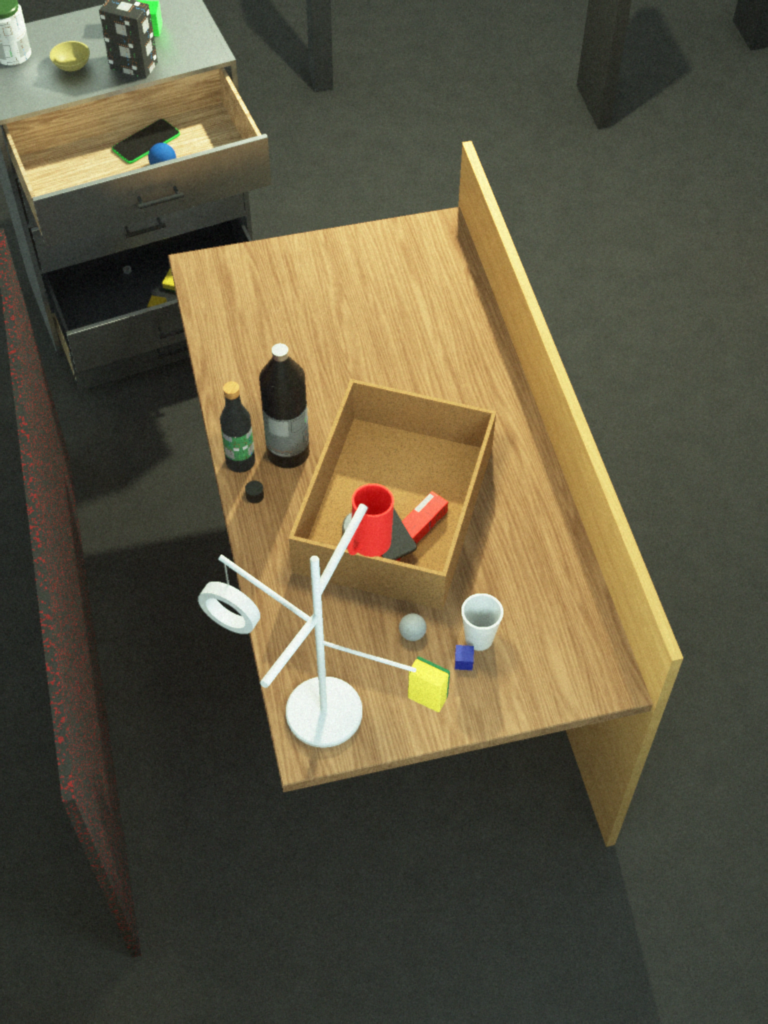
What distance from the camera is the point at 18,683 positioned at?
3.33m

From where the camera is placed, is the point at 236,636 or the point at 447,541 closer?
the point at 447,541

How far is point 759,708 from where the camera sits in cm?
330.3

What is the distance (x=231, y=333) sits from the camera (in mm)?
3078

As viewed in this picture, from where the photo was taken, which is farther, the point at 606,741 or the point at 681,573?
the point at 681,573

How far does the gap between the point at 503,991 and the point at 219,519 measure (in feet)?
4.43

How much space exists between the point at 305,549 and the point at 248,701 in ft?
2.55

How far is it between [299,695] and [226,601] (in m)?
0.31

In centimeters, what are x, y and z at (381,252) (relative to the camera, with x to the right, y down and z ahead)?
(-0.6, -58.7, 322.0)

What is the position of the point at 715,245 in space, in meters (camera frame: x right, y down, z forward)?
(0.970, -0.780, 4.163)

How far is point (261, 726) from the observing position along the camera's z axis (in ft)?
10.73

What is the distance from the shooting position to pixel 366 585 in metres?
2.69

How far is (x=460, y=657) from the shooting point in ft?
8.49

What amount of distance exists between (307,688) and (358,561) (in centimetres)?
25.1

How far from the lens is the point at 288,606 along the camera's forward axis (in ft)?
7.53

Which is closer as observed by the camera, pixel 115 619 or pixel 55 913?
pixel 55 913

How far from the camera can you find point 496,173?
433.4 centimetres

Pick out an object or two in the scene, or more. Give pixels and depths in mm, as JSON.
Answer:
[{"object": "cap", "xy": [254, 492], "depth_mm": 2802}, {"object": "block", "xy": [464, 657], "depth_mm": 2588}]
